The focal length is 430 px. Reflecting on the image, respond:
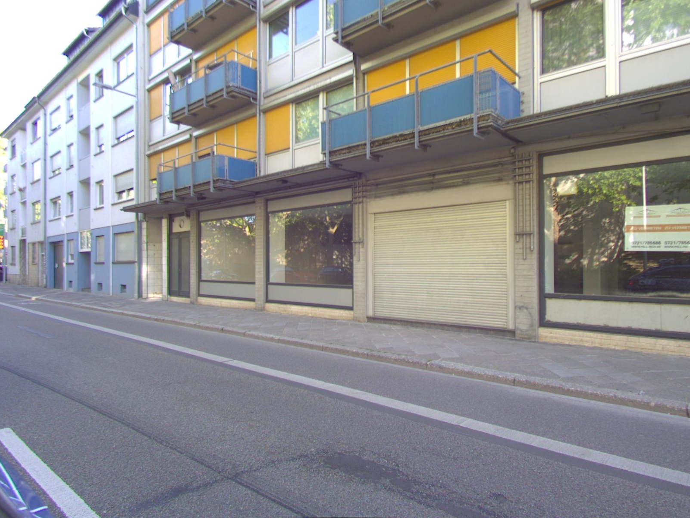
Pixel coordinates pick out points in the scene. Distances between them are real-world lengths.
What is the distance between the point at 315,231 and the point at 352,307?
32.9ft

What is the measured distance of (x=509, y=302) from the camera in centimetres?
819

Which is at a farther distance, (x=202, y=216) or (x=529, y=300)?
(x=202, y=216)

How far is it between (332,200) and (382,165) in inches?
80.4

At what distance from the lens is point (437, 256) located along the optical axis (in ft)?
30.3

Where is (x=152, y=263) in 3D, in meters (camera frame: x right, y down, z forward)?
(-8.32, 0.19, 18.61)

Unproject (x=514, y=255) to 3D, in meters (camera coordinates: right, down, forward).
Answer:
(3.21, -0.07, 8.15)

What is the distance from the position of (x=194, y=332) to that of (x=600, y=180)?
9.35m

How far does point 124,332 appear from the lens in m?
10.6

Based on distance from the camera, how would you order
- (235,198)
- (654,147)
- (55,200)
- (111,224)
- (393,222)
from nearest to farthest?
(654,147) → (393,222) → (235,198) → (111,224) → (55,200)

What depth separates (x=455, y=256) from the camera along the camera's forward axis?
8.99 metres

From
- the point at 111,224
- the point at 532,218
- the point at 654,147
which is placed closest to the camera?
the point at 654,147

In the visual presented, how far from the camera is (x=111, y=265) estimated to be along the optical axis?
2103 cm

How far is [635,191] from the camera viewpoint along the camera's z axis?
38.5ft

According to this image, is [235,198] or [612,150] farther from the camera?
[235,198]

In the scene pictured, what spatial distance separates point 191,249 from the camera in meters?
15.9

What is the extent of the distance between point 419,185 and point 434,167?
571 millimetres

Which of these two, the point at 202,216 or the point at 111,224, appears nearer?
the point at 202,216

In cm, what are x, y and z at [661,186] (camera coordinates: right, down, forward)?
(817, -181, 1109)

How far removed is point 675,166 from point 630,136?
3.12 feet

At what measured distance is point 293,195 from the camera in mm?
12263

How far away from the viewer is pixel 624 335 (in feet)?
22.7

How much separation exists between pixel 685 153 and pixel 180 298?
15.6 meters
